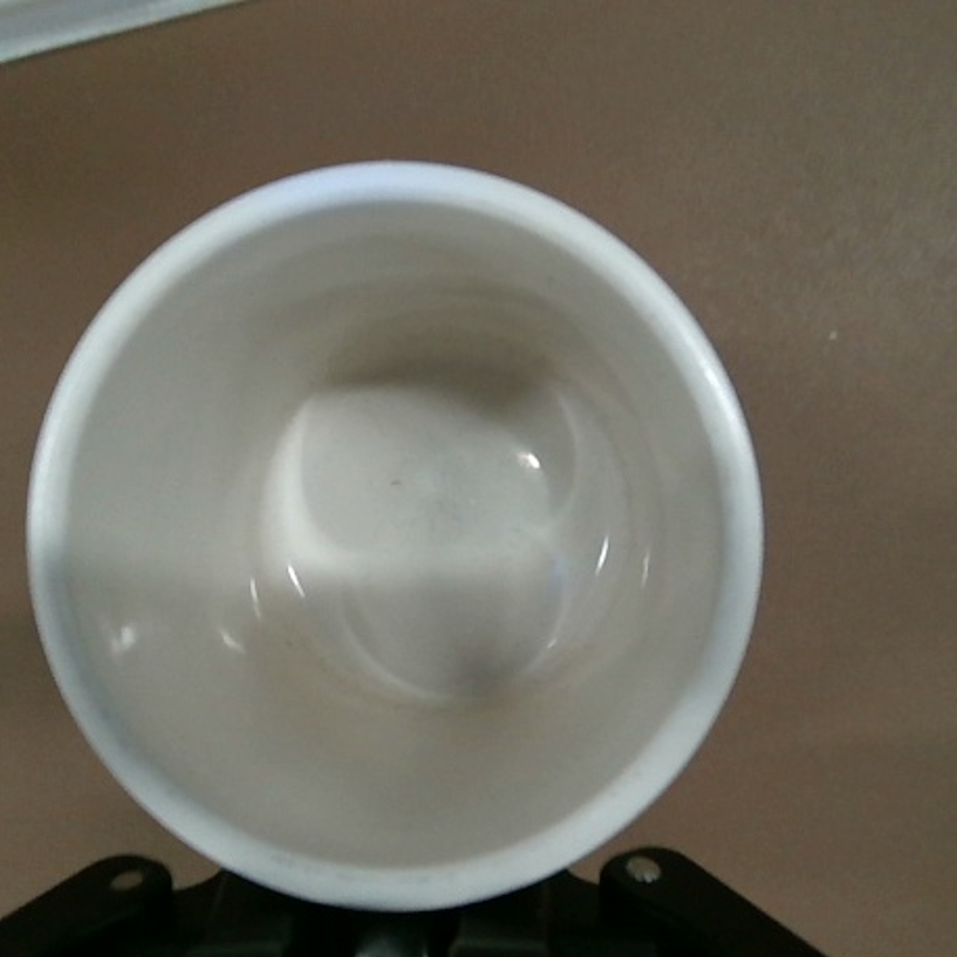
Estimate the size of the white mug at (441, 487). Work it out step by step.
True span ≈ 9.7 cm
Endpoints: (133, 796), (655, 274)
Apparent span = √((655 - 133)² + (796 - 274)²) = 738 px
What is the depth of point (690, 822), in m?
0.20
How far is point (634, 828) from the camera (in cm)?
19.9
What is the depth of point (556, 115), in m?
0.19
